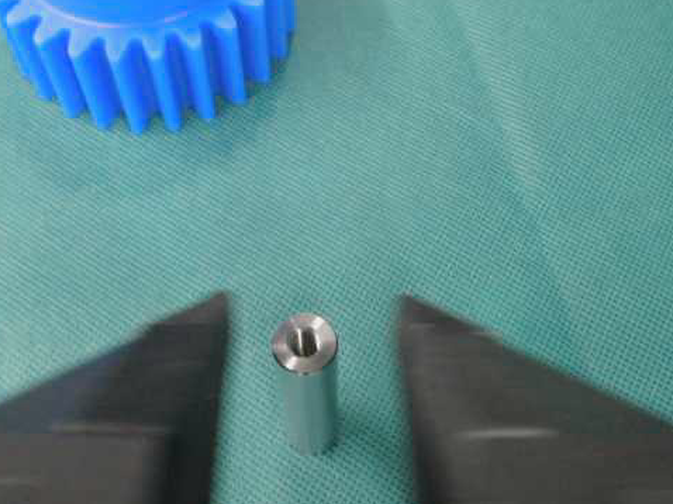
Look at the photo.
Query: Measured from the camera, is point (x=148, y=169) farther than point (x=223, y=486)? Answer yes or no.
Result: yes
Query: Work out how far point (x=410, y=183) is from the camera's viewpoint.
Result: The distance between the lens and point (x=410, y=183) is 23.2 cm.
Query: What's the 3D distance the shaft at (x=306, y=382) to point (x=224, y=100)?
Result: The direct distance between the shaft at (x=306, y=382) and point (x=224, y=100) works out to 10.6 cm.
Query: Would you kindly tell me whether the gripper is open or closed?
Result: It is open
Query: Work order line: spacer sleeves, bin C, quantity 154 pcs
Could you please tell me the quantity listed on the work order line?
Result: The quantity listed is 154 pcs.
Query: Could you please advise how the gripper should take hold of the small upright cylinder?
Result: Gently, by its sides, keeping it upright
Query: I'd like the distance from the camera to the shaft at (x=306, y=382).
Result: Seen from the camera, the shaft at (x=306, y=382) lies at a depth of 16.2 cm.
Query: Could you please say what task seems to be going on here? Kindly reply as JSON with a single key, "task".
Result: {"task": "picking up or placing a small metal cylinder"}
